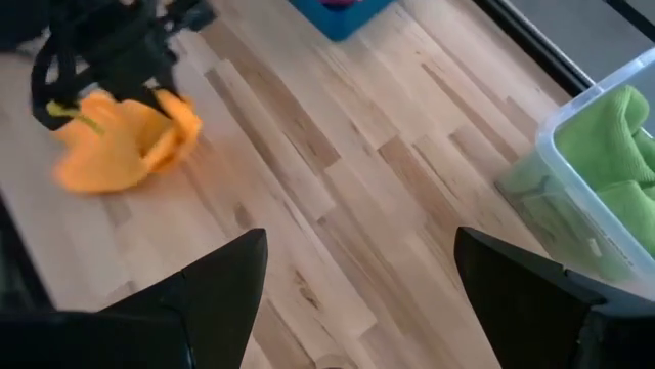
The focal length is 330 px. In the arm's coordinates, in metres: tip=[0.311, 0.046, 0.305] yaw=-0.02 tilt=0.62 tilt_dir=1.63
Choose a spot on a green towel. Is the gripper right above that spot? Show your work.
Green towel: at (614, 138)
Spot straight below the gripper: (356, 266)
Gap right in the picture ≈ 0.258 m
Gap up in the picture ≈ 0.120 m
Picture right, in the arm's axes = (cos(yaw), sin(yaw)) = (cos(-0.02), sin(-0.02)) = (1.000, -0.020)
Picture up, in the arm's axes = (-sin(yaw), cos(yaw)) = (0.020, 1.000)
Move = gap right × picture right + gap up × picture up = 0.258 × (1.000, -0.020) + 0.120 × (0.020, 1.000) = (0.260, 0.115) m
Target = tip + move = (0.311, 0.046) + (0.260, 0.115) = (0.571, 0.161) m
Distance to move = √(0.260² + 0.115²) = 0.284 m
Lined up (within 0.02 m)? 0.284 ≥ 0.02, so no
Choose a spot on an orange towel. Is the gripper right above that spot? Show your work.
Orange towel: at (119, 149)
Spot straight below the gripper: (356, 266)
Gap right in the picture ≈ -0.303 m
Gap up in the picture ≈ 0.142 m
Picture right, in the arm's axes = (cos(yaw), sin(yaw)) = (cos(-0.02), sin(-0.02)) = (1.000, -0.020)
Picture up, in the arm's axes = (-sin(yaw), cos(yaw)) = (0.020, 1.000)
Move = gap right × picture right + gap up × picture up = -0.303 × (1.000, -0.020) + 0.142 × (0.020, 1.000) = (-0.300, 0.148) m
Target = tip + move = (0.311, 0.046) + (-0.300, 0.148) = (0.011, 0.194) m
Distance to move = √((-0.300)² + 0.148²) = 0.335 m
Lined up (within 0.02 m)? 0.335 ≥ 0.02, so no
